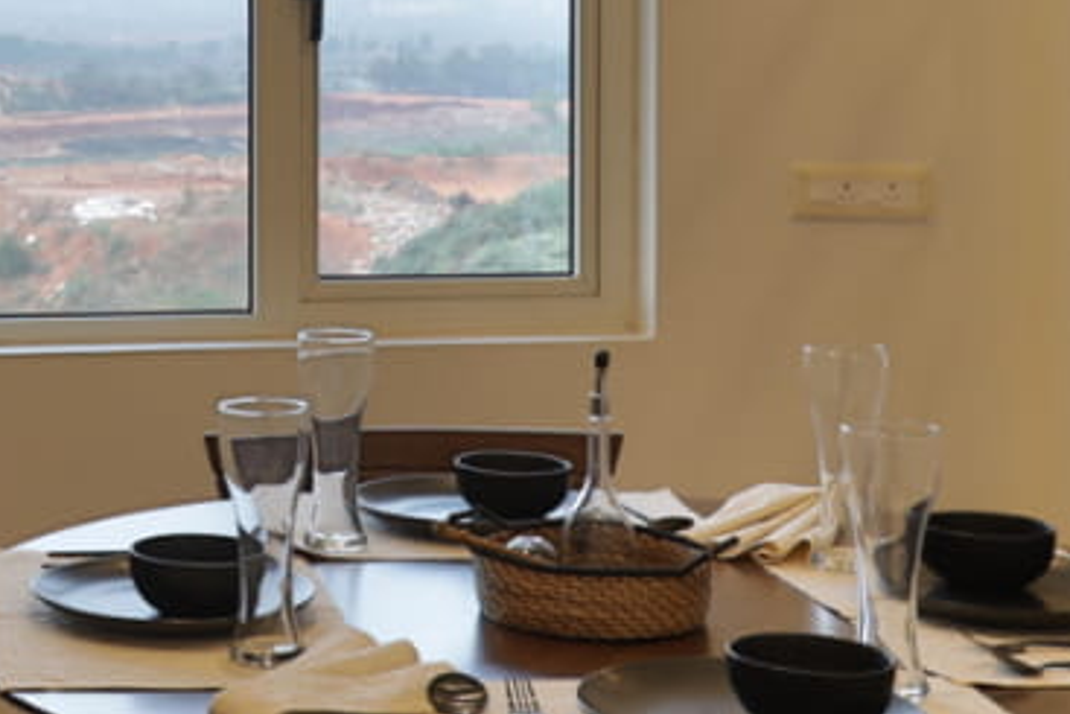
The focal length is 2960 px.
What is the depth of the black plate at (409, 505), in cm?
308.2
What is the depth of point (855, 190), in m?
4.902
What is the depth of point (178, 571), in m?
2.496
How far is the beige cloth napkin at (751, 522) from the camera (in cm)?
295.3
